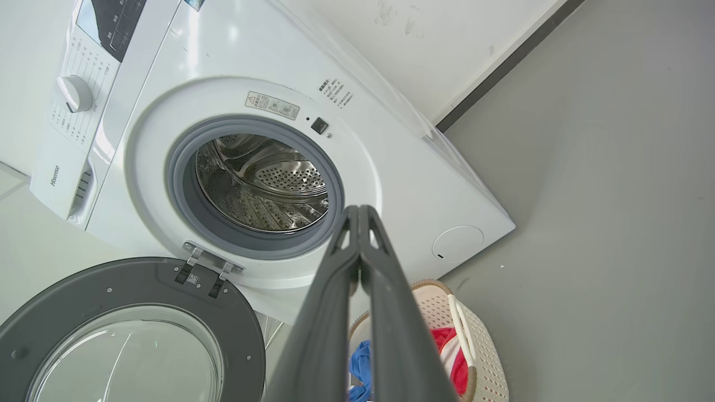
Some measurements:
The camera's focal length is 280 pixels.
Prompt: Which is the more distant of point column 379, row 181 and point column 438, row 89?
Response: point column 438, row 89

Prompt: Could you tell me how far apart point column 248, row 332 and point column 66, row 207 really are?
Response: about 45.1cm

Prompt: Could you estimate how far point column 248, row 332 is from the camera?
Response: about 61.3cm

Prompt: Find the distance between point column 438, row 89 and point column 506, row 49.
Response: about 24.8cm

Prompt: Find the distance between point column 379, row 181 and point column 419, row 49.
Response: about 64.2cm

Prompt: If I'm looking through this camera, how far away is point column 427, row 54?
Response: about 92.5cm

